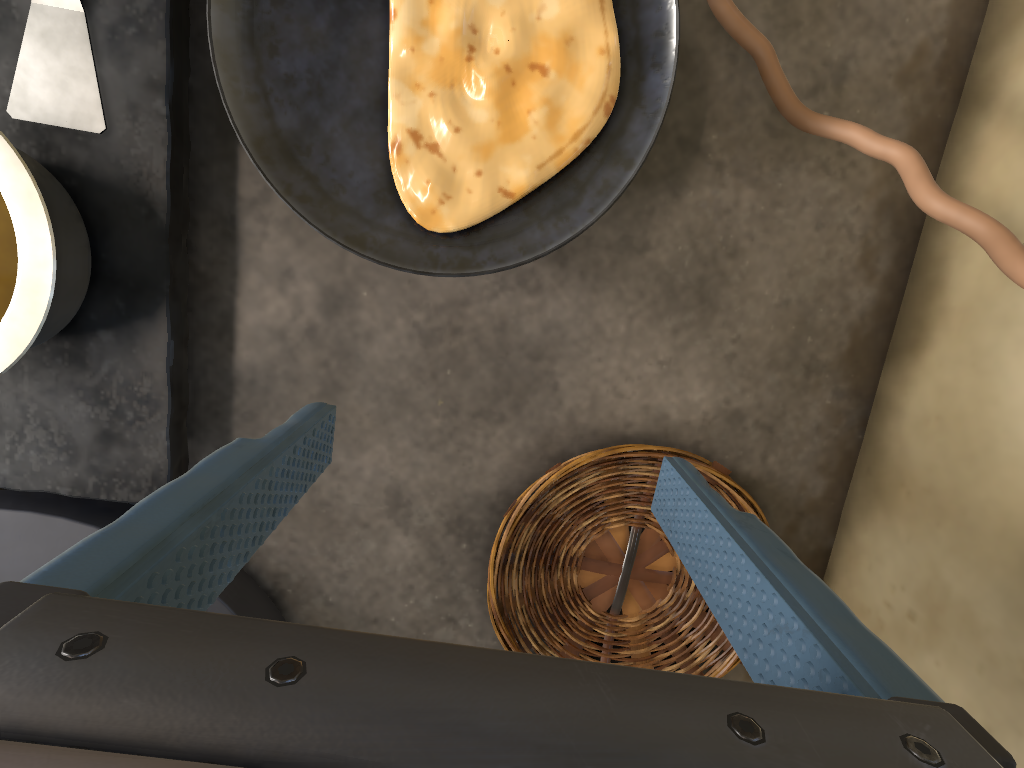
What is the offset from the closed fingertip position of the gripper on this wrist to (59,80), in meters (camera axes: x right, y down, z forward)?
(-0.304, -0.237, 0.149)

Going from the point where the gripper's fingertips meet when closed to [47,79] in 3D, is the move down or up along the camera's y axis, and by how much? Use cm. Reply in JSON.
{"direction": "up", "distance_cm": 23.8}

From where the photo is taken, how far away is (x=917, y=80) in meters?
0.428

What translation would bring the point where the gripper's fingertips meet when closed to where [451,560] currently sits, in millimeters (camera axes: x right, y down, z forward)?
(-51, 136, 282)

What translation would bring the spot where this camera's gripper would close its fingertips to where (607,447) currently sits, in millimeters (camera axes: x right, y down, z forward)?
(92, 28, 268)

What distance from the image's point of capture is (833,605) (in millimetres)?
119

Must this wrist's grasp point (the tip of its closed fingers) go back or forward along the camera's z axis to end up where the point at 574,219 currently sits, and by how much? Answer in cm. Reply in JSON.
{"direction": "forward", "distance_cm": 11.8}

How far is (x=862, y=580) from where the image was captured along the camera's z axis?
0.456 meters

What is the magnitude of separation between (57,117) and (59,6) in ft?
0.230

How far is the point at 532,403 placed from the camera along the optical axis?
46.5 cm

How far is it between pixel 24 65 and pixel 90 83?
44 mm

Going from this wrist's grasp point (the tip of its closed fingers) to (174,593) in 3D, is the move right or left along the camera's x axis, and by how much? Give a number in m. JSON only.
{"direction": "left", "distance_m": 0.062}

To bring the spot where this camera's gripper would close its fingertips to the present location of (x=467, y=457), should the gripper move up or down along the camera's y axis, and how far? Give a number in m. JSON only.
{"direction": "down", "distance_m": 0.037}

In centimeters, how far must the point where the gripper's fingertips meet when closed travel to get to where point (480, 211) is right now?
17.5

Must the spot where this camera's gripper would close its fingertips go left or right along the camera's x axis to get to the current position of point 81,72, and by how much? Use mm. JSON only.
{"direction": "left", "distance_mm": 288}

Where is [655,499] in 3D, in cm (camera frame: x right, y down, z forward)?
(5.7, 4.6, 20.8)

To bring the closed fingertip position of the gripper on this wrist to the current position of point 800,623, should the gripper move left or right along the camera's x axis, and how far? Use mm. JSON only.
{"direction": "right", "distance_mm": 68}

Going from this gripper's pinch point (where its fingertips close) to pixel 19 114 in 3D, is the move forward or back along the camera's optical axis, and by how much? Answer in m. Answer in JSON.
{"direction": "forward", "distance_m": 0.152}

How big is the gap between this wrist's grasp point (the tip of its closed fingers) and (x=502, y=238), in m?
0.173

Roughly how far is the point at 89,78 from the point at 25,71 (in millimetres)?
42
